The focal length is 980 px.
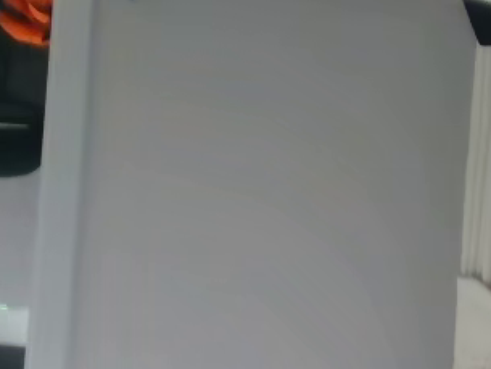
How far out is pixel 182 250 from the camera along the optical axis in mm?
1531

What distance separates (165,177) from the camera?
1.53 m

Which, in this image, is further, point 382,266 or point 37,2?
point 37,2

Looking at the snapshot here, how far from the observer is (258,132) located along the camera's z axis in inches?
59.79

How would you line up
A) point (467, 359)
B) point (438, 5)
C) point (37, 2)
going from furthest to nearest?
point (37, 2) → point (438, 5) → point (467, 359)

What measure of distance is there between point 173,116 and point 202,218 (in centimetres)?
16.4

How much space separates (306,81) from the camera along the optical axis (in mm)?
1511

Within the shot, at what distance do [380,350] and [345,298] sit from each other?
95mm

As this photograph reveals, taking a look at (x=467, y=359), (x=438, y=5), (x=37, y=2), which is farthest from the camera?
(x=37, y=2)

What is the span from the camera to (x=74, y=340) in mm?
1549

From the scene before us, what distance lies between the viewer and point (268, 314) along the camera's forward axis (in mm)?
1524

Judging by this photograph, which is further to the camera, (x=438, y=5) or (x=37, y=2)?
(x=37, y=2)

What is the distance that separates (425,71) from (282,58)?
8.70 inches

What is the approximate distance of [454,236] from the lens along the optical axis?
150.3 cm

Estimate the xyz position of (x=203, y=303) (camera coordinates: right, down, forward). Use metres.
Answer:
(-0.064, 0.183, 1.531)

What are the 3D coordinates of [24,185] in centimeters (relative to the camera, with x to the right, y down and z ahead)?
(-87.4, 0.5, 395.3)

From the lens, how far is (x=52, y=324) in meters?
1.55

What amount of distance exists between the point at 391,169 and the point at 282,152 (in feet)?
0.56

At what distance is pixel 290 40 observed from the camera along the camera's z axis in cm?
151.1

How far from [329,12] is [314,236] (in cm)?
34.6

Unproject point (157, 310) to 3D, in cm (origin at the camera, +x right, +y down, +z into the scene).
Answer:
(-13.6, 19.3, 153.6)

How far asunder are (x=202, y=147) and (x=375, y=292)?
0.35 metres

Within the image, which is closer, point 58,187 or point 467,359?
point 467,359
